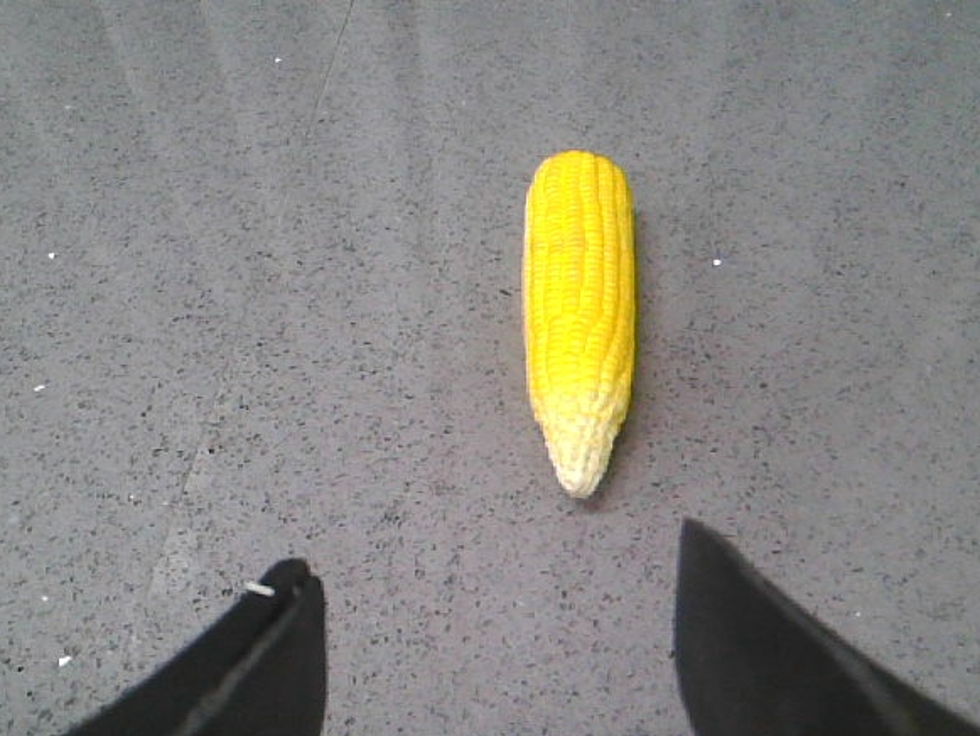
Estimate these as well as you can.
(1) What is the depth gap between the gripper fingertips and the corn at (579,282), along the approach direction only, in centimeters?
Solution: 23 centimeters
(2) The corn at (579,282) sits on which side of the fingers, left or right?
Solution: Right
